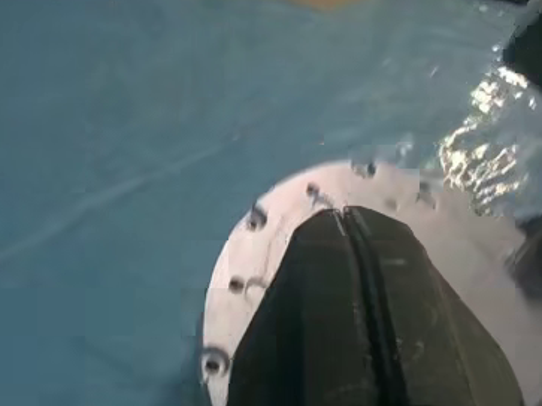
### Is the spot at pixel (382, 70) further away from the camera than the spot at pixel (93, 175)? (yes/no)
Yes.

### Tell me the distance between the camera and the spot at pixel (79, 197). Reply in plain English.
The photo places the spot at pixel (79, 197) at a depth of 21.9 cm.

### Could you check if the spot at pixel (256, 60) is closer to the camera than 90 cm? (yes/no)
Yes.

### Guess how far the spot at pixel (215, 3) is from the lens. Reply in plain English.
Measured from the camera, the spot at pixel (215, 3) is 47.5 cm away.

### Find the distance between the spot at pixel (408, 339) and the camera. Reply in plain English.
The spot at pixel (408, 339) has a depth from the camera of 6.5 cm.

